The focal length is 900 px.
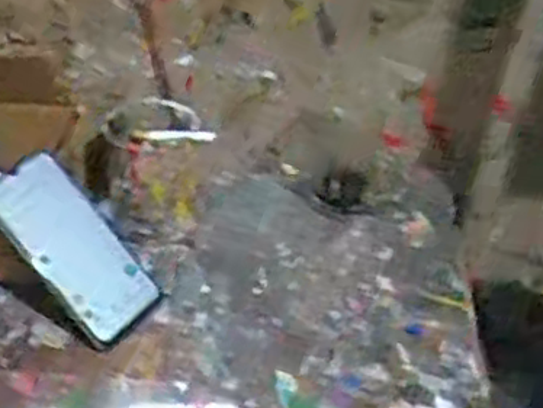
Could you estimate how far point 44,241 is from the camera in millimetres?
690

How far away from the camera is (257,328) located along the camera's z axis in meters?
0.707

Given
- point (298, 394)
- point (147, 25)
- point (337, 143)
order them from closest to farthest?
point (298, 394)
point (147, 25)
point (337, 143)

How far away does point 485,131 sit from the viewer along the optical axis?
2.656ft

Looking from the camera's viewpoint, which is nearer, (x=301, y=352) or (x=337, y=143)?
(x=301, y=352)

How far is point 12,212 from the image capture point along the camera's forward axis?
26.80 inches

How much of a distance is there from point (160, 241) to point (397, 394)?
0.810 feet

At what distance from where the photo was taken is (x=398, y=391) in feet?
2.143

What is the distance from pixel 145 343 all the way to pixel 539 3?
0.443 meters

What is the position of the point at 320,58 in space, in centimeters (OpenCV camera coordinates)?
(4.3, -12.9, 80.0)

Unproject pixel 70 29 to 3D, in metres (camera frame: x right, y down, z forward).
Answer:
(-0.180, -0.156, 0.786)

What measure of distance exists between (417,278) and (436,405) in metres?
0.130

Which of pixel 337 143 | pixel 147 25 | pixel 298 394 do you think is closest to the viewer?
pixel 298 394

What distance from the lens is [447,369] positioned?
26.33 inches

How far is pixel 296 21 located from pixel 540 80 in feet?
0.692

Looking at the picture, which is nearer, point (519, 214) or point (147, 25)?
point (147, 25)

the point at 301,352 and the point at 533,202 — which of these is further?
the point at 533,202

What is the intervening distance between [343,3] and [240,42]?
9.6 centimetres

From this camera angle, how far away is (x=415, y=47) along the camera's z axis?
0.795m

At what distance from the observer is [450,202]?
867 millimetres

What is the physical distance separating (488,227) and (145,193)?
1.114 feet

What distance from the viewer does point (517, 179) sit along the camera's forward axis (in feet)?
2.828

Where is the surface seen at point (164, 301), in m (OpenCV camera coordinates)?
(-0.087, 0.079, 0.734)
